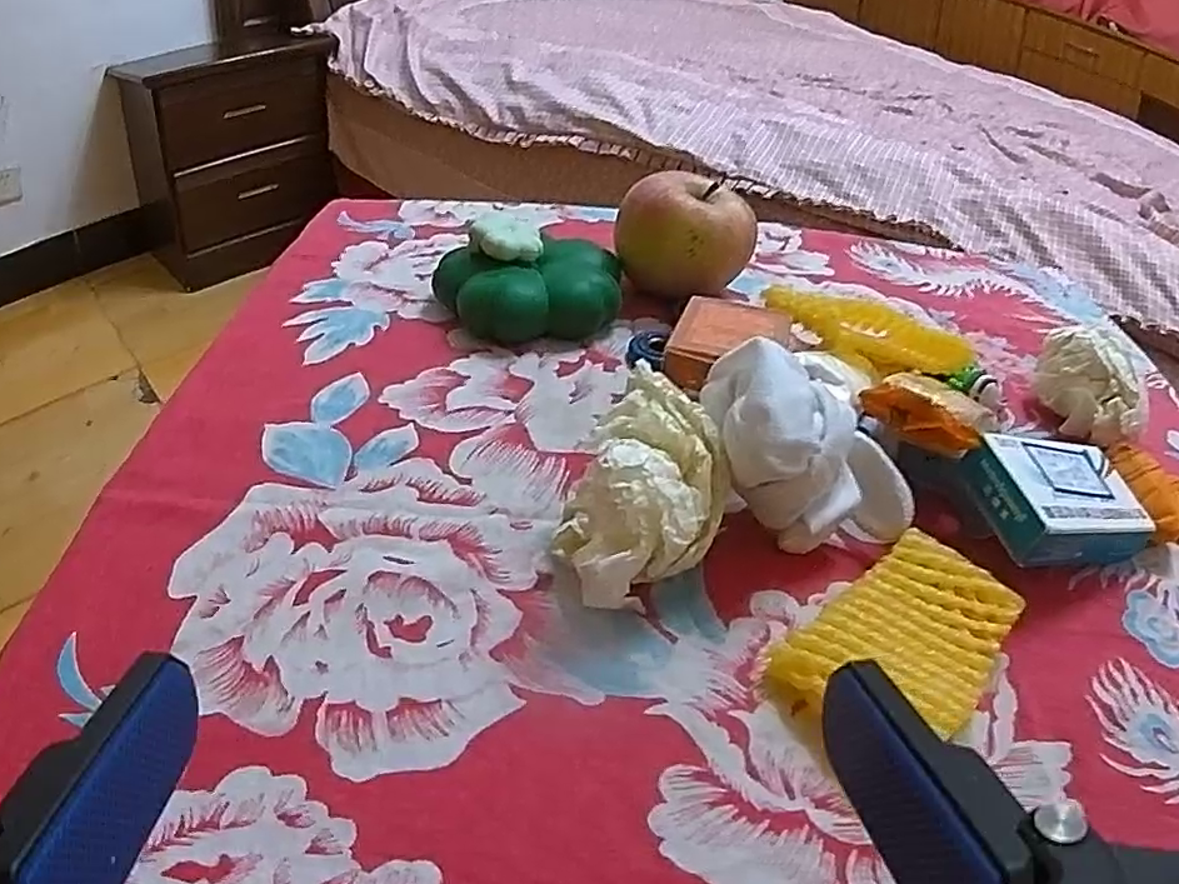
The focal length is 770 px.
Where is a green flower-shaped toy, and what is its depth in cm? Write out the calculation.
Location: (518, 284)
Opposite edges: (441, 261), (617, 314)
Span in pixels = sqrt((617 - 441)^2 + (314 - 261)^2) = 184 px
True span: about 9.2 cm
Distance = focal length * true span / span in pixels = 770 * 9.2 / 184 = 38.5 cm
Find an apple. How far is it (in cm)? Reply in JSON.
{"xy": [684, 234], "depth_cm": 36.4}
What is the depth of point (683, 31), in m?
1.651
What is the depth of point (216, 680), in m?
0.215
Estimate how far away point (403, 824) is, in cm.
18.1
